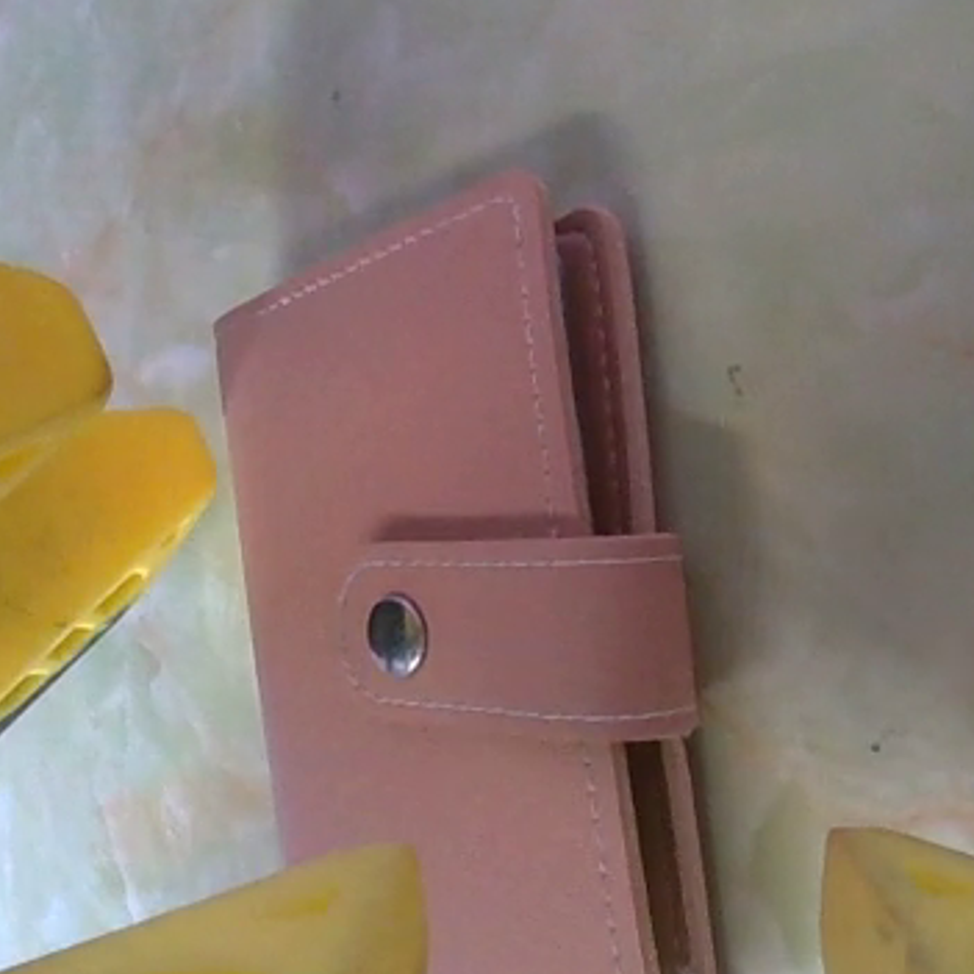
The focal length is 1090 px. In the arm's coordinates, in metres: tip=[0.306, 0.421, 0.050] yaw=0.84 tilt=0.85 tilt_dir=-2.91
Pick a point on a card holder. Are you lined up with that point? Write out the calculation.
Card holder: pixel (467, 586)
Where the gripper would land if lowered vertically: (833, 794)
Gap right in the picture ≈ -0.033 m
Gap up in the picture ≈ 0.023 m
Picture right, in the arm's axes = (cos(yaw), sin(yaw)) = (cos(0.84), sin(0.84)) = (0.667, 0.745)
Picture up, in the arm's axes = (-sin(yaw), cos(yaw)) = (-0.745, 0.667)
Move = gap right × picture right + gap up × picture up = -0.033 × (0.667, 0.745) + 0.023 × (-0.745, 0.667) = (-0.039, -0.009) m
Target = tip + move = (0.306, 0.421) + (-0.039, -0.009) = (0.267, 0.412) m
Length of the move = √((-0.039)² + (-0.009)²) = 0.040 m
Lined up (within 0.02 m)? 0.040 ≥ 0.02, so no
